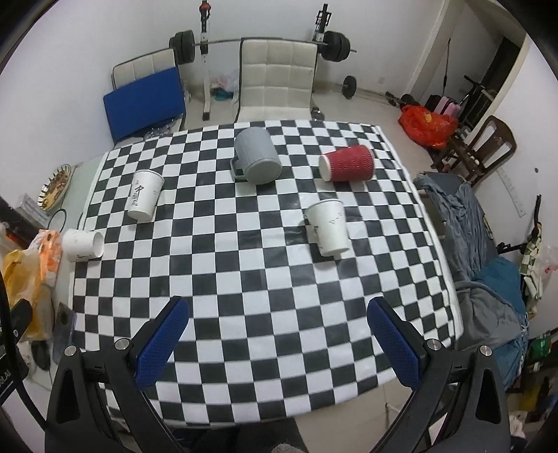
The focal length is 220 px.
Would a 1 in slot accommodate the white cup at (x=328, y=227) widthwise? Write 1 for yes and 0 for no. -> 0
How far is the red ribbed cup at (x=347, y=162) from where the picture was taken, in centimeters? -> 40.5 cm.
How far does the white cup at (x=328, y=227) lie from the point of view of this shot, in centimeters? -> 34.5 cm.
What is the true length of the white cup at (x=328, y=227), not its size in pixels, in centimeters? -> 9.2 cm.
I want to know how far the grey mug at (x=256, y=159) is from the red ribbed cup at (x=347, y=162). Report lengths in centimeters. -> 18.3 cm.
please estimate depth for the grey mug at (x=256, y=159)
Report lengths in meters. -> 0.376 m.
